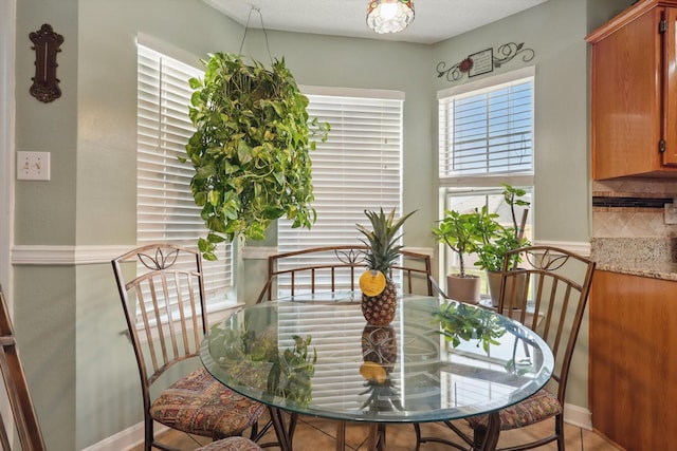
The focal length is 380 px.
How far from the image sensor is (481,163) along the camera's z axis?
2.77 metres

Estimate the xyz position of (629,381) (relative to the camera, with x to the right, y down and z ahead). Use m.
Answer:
(1.50, 0.81, 1.98)

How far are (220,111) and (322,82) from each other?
1.02 meters

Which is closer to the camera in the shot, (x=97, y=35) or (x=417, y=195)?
(x=97, y=35)

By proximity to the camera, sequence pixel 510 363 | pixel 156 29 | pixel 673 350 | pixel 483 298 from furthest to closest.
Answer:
pixel 483 298 > pixel 156 29 > pixel 673 350 > pixel 510 363

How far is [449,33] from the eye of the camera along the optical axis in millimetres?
2797

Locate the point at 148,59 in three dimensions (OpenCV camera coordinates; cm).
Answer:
(-107, -94, 218)

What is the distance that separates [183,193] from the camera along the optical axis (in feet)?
7.90

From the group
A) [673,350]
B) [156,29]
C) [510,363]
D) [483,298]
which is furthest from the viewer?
[483,298]

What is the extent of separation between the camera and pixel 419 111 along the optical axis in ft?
9.68

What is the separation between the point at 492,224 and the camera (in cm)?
246

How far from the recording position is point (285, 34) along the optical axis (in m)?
2.77

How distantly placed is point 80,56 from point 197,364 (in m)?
1.84

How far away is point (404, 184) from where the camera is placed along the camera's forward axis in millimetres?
2938

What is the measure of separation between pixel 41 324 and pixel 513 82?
3057 mm

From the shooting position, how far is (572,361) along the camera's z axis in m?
2.30

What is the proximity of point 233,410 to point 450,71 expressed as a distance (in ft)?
8.68

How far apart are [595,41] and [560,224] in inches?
42.4

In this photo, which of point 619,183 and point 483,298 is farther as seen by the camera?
point 483,298

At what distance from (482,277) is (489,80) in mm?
1400

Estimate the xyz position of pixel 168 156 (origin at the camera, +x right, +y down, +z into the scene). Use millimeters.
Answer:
(-1018, -412, 2309)

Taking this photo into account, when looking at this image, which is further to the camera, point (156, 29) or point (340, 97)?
point (340, 97)

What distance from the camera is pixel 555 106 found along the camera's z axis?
2.39 metres
